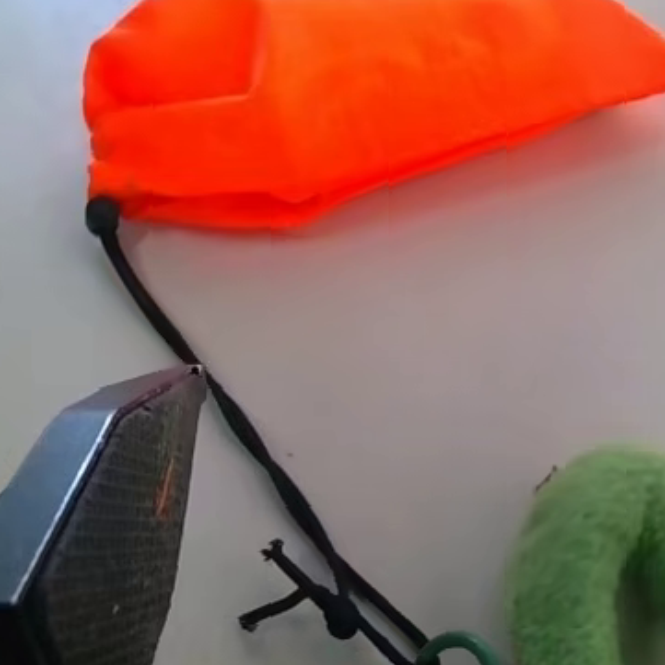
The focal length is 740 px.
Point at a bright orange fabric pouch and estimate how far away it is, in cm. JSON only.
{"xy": [264, 93], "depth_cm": 20.6}
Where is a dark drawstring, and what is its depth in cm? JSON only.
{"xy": [345, 621], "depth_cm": 14.1}
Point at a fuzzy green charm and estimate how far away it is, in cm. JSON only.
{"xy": [623, 511], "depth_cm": 13.7}
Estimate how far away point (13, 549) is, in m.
0.06
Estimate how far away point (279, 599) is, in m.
0.15
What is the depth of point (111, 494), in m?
0.07
